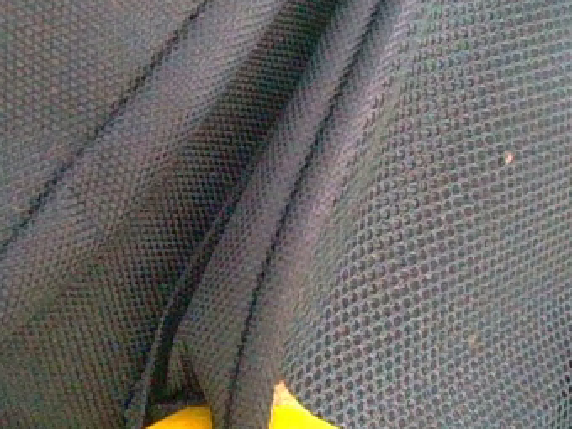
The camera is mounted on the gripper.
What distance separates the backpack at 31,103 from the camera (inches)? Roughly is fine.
3 inches

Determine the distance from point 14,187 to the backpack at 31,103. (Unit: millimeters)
11 millimeters

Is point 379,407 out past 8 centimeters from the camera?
yes

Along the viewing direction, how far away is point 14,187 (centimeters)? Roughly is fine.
8 centimeters

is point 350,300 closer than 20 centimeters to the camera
yes

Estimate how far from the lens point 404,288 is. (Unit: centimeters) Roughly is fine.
10 centimeters

